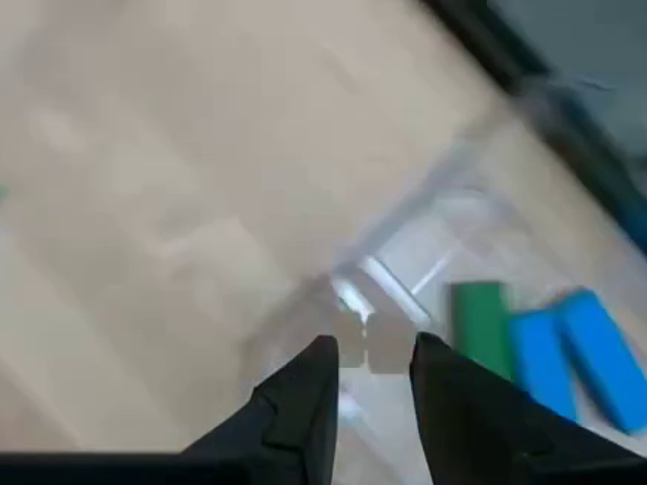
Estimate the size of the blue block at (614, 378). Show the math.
Physical size ≈ 7.6 cm
Edges: (568, 297), (643, 427)
Size in pixels = sqrt((643 - 568)^2 + (427 - 297)^2) = 150 px
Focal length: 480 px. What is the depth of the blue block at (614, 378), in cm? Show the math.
Distance = focal length * physical size / size in pixels = 480 * 7.6 / 150 = 24.3 cm
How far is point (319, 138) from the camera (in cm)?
26.0
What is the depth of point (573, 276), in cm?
26.6
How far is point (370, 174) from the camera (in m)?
0.261
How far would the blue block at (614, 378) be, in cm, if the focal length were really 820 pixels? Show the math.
Distance = focal length * physical size / size in pixels = 820 * 7.6 / 150 = 41.5 cm
